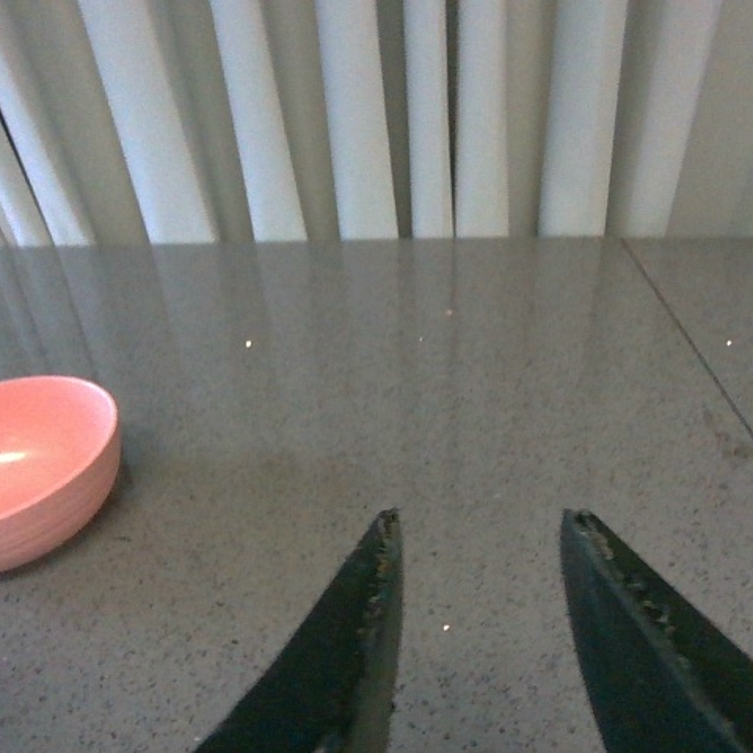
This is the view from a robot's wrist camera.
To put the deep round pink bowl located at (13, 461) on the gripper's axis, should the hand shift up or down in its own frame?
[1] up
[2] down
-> 2
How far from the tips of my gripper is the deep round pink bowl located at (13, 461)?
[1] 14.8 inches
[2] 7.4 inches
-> 1
